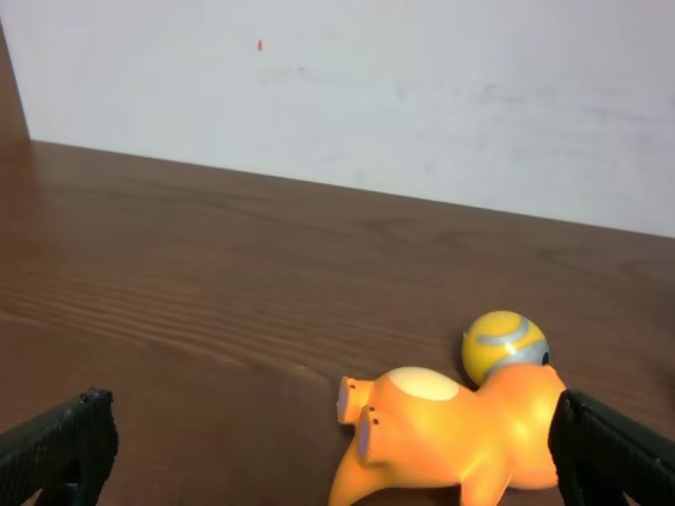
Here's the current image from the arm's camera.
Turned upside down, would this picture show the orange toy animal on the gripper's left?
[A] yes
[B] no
A
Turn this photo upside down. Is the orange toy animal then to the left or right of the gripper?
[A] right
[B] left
B
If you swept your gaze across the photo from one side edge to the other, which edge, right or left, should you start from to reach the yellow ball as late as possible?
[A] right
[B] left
B
